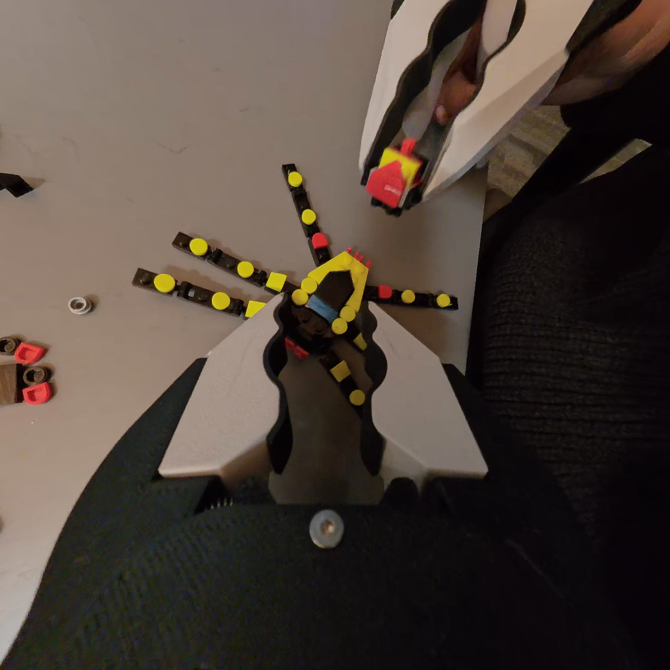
Does the gap between the lens and the spot at (x=72, y=120) exceed 32 centimetres? (yes/no) No.
Report the depth value at the spot at (x=509, y=405). [cm] Round it. Write numbers in words. Fifteen centimetres.
Give the depth of the spot at (x=459, y=440) relative to the camera. [cm] Round it. Write numbers in words. Seven centimetres.
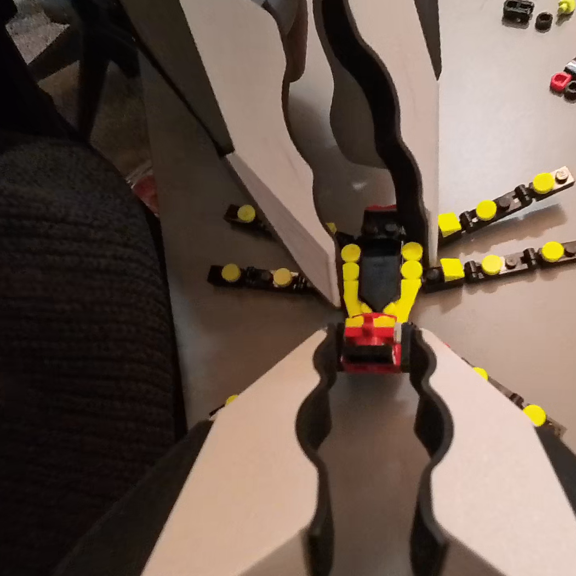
Does the gap between the lens and the spot at (x=452, y=358) exceed 20 centimetres? (yes/no) No.
Report the depth value at the spot at (x=349, y=125). [cm] Round it. Write numbers in words. Twenty centimetres.
Give the depth of the spot at (x=13, y=148) relative to the camera. [cm] Round it. Write numbers in words. Twenty-three centimetres.
